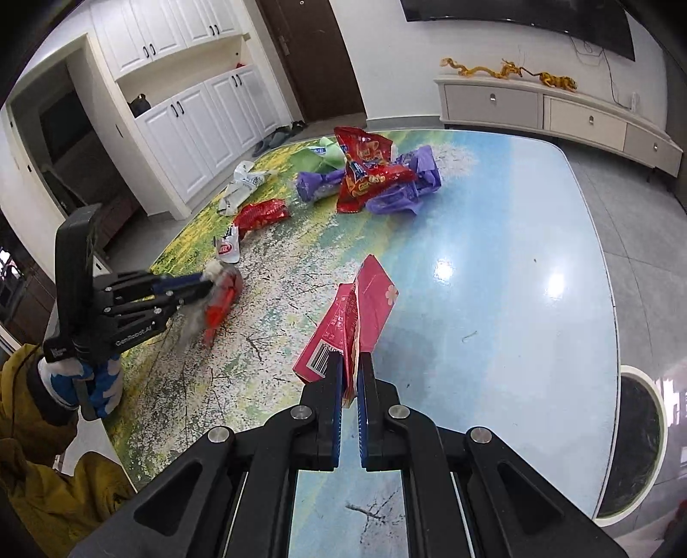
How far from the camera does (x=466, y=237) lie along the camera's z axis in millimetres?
202

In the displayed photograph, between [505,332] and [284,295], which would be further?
[284,295]

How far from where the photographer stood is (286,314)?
20.5 centimetres

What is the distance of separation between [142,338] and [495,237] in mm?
293

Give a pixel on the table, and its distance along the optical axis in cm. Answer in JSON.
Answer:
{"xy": [494, 266], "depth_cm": 17.6}

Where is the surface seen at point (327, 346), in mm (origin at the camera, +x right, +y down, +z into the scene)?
(-10, 25, 120)

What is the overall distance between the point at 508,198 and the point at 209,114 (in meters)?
2.436

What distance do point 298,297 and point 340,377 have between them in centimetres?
12.3

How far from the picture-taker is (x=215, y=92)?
1.603 meters

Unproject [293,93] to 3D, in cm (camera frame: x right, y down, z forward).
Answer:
(-59.5, -216.9, 224.1)

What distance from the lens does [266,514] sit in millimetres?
40

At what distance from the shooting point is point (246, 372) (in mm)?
180

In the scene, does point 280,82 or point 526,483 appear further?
point 280,82

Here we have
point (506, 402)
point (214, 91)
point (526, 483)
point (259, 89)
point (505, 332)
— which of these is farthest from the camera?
point (259, 89)

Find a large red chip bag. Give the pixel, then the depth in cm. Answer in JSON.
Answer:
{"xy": [369, 172], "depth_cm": 21.8}

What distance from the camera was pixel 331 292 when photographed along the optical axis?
206mm

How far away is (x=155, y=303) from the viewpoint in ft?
0.571

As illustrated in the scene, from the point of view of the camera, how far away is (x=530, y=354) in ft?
0.426

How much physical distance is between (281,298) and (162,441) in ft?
0.553

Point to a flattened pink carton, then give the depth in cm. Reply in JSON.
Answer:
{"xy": [357, 318], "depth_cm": 12.8}
